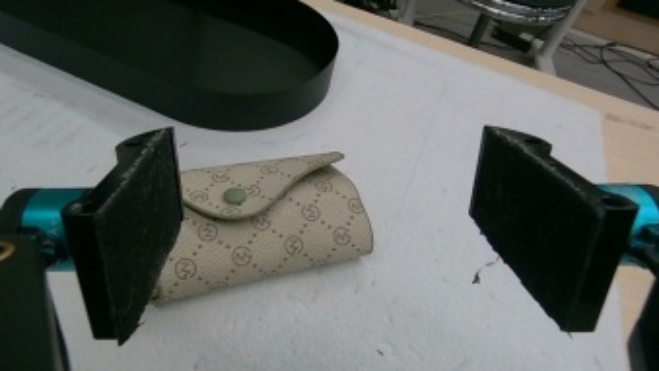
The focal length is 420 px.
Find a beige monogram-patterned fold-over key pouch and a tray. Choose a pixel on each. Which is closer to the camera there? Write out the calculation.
Beige monogram-patterned fold-over key pouch: at (275, 222), depth ≈ 19.2 cm
Tray: at (189, 39), depth ≈ 33.9 cm
Comparison: 19.2 < 33.9
Closer to the camera: beige monogram-patterned fold-over key pouch
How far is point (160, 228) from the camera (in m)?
0.09
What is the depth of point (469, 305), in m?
0.20
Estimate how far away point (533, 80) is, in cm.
38.8
